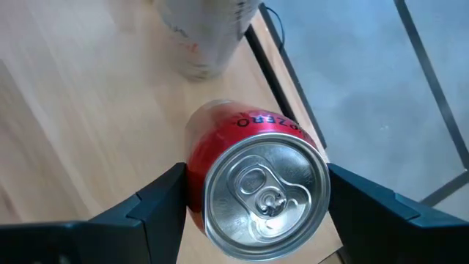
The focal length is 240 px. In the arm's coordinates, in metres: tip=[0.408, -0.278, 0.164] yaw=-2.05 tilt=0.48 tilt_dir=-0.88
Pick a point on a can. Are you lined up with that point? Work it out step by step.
Can: pixel (249, 186)
Spot straight below the gripper: (261, 173)
Error right in the image ≈ -0.010 m
Error up in the image ≈ -0.003 m
Image right, in the arm's axes = (cos(yaw), sin(yaw)) = (cos(-2.05), sin(-2.05)) = (-0.461, -0.887)
Image up, in the arm's axes = (-sin(yaw), cos(yaw)) = (0.887, -0.461)
Move = error right · image right + error up · image up = -0.010 · (-0.461, -0.887) + (-0.003) · (0.887, -0.461) = (0.002, 0.010) m
Goal = tip + move = (0.408, -0.278) + (0.002, 0.010) = (0.410, -0.268) m
Distance to move = √(0.002² + 0.010²) = 0.010 m
Lined up (within 0.02 m)? 0.010 < 0.02, so yes
